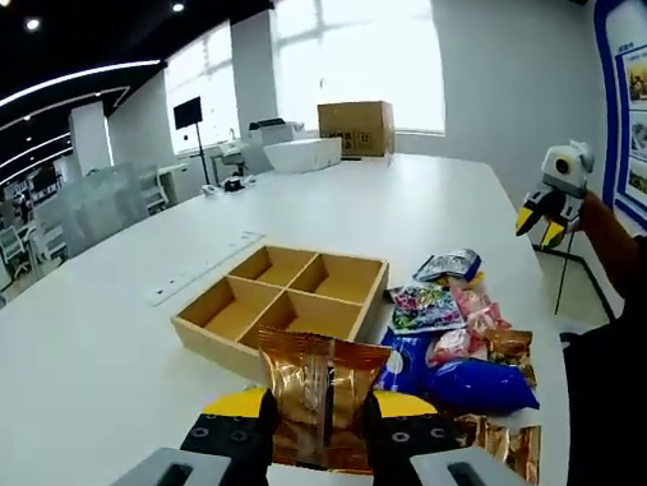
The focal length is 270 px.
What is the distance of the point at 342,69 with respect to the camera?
2.218 metres

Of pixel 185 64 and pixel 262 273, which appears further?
pixel 185 64

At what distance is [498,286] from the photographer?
1.135 ft

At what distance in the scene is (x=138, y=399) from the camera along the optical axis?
20.0 centimetres

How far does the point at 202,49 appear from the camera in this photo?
2.775m

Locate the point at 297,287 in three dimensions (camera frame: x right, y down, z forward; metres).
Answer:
(-0.032, 0.056, 0.333)

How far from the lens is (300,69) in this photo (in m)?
2.401

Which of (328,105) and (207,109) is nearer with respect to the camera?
(328,105)

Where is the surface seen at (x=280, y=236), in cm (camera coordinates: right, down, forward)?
(-9.2, -1.4, 56.7)

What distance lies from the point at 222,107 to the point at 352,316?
3.628 m

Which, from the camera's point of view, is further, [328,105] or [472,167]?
[328,105]

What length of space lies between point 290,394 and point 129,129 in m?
6.197

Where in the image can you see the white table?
[83, 351]

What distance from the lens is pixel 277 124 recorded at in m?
2.264

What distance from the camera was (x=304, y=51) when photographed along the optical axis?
2290mm

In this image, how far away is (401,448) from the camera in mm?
57

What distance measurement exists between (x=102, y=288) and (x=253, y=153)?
109.3cm

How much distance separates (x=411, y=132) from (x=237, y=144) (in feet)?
5.758

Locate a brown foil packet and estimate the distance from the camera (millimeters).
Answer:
[320,396], 97 millimeters
